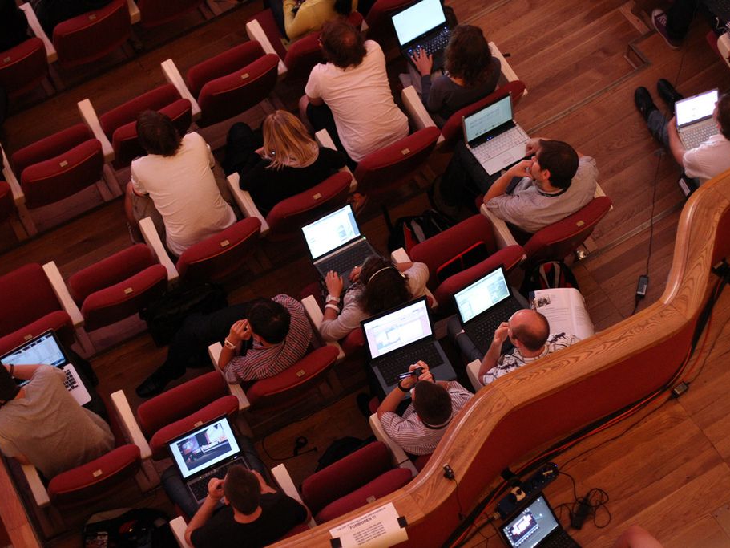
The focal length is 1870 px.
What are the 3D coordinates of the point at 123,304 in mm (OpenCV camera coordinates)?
(-1106, 140, 8594)

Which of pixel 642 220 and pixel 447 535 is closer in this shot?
pixel 447 535

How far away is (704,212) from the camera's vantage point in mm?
8289

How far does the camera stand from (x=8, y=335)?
329 inches

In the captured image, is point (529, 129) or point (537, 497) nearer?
point (537, 497)

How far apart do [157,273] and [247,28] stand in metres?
2.51

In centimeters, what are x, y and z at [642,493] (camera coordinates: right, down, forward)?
(122, 97, 827)

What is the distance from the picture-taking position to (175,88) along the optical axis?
9821 millimetres

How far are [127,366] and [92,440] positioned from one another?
1383 mm

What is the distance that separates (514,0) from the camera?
11508mm

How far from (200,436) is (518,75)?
3.91m

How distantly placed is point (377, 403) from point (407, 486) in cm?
149

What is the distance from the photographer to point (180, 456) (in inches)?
316

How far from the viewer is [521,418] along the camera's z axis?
7734 mm

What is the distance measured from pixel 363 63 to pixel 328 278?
1.36 metres

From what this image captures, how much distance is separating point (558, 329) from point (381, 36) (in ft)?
9.40

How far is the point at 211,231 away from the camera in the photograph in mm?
9336

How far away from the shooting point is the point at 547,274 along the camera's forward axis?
9.16 meters

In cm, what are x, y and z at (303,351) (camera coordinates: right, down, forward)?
(-28, 35, 838)

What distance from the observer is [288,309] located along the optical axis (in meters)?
8.39

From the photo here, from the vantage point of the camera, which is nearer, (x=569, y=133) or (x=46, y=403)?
(x=46, y=403)
